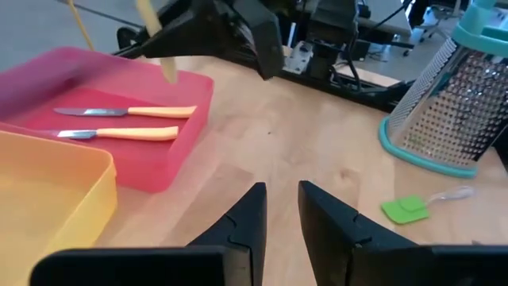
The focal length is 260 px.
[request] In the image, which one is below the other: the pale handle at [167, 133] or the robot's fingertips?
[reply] In the image, the robot's fingertips are below the pale handle at [167, 133].
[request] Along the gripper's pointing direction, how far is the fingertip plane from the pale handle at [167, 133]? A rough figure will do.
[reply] 26 cm along the approach axis.
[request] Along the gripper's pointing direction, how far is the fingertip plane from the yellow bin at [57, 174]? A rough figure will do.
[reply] 16 cm along the approach axis.
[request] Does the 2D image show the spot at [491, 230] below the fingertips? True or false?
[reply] True.
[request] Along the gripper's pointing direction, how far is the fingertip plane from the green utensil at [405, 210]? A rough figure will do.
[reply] 19 cm along the approach axis.
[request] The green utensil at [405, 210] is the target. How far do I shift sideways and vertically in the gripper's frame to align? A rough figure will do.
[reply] Move 18 cm right and 14 cm down.
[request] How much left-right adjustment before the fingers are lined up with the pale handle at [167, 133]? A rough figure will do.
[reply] 14 cm left or so.
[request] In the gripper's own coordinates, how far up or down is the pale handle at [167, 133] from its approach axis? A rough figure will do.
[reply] Go 6 cm down.
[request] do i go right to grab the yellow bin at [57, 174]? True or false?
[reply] false
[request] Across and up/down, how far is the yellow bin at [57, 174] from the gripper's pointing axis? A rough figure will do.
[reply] Go 24 cm left and 7 cm down.
